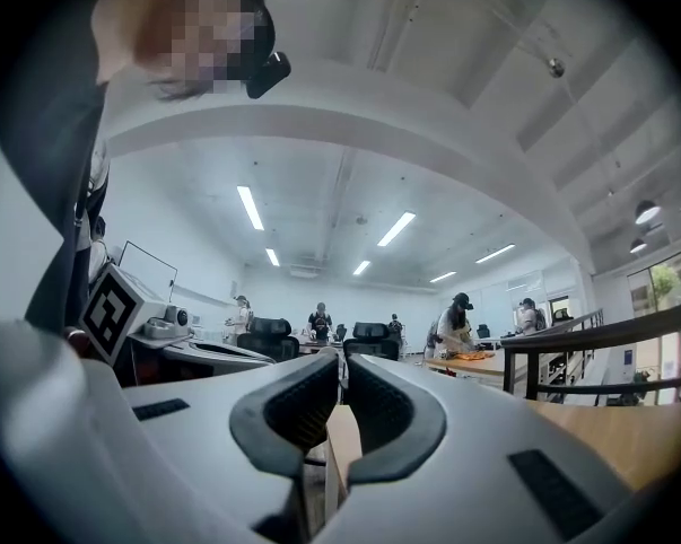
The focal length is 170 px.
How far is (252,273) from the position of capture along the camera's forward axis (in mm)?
6546

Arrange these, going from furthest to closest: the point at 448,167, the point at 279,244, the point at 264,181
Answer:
the point at 279,244 → the point at 264,181 → the point at 448,167

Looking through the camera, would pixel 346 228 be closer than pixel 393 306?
Yes

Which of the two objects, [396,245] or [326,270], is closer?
[396,245]

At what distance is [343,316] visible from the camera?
261.08 inches

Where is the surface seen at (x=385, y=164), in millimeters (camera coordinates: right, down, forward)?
(855, -2064, 2868)

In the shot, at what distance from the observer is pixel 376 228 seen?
4.91 metres

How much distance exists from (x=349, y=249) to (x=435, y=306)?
4.75m

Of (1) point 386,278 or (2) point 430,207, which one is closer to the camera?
(2) point 430,207

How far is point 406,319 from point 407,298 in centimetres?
94.0

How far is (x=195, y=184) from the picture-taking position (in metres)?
2.92

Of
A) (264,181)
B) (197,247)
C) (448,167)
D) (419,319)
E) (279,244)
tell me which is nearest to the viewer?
(448,167)

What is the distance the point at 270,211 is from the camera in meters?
4.04

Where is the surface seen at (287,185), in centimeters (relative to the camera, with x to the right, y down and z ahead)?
(-111.9, -181.1, 326.7)

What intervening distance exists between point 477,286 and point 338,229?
18.847 feet

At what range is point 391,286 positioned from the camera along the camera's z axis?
720.3 centimetres

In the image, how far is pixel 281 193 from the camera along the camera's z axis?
348.0cm

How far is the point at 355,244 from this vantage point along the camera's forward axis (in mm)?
5811

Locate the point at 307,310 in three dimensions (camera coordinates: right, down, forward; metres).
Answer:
(-1.288, 1.530, 6.529)

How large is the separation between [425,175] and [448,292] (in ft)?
18.40

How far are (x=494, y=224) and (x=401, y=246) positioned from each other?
3.15 meters

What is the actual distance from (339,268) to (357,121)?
6.33 meters

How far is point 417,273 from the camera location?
290.74 inches
